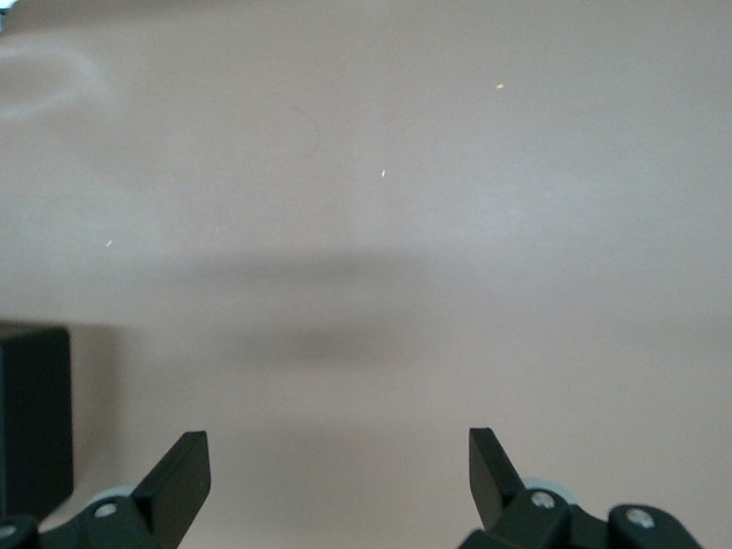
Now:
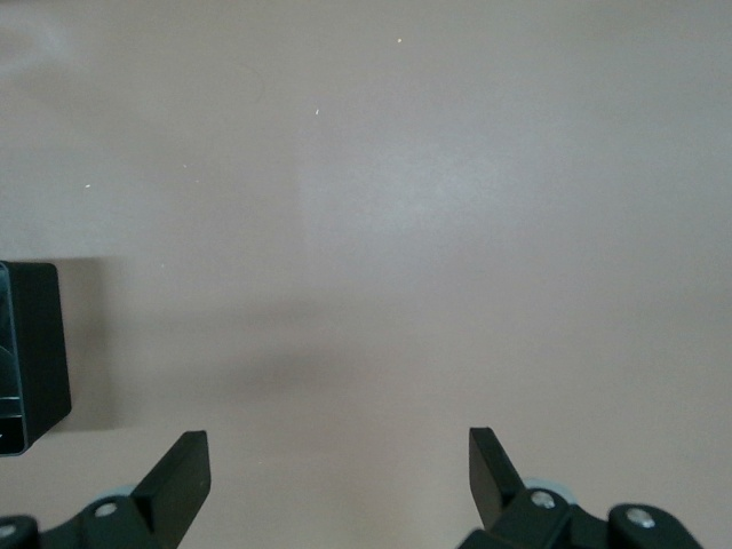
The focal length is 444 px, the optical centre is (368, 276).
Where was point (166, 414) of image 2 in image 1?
hidden
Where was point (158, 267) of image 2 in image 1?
[179, 343]
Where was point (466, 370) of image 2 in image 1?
hidden
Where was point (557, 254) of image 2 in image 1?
[692, 384]
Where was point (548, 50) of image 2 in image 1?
[711, 105]
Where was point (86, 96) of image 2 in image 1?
[115, 139]
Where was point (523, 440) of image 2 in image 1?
out of view
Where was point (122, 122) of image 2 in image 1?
[152, 172]
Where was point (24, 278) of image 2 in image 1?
[23, 355]
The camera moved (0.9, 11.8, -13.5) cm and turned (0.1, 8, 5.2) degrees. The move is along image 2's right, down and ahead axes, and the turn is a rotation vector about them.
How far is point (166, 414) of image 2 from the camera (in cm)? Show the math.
In image 1: hidden, so can't triangulate
Estimated depth: about 64.9 cm
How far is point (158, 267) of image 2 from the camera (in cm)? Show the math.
In image 1: (179, 343)
Lens distortion: small
Corrected for the turn = (179, 343) rotated by (-0.1, -8, -5.2) degrees = (108, 370)
Shift in y = 370 - 267 = 103 px
Pixels from centre = 370 - 276 = 94 px
Depth = (focal length * move down - pixels from centre * move ahead) / shift = (444 * 11.8 - 94 * (-13.5)) / 103 = (5239.2 - (-1269)) / 103 = 6508.2 / 103 = 63.2 cm
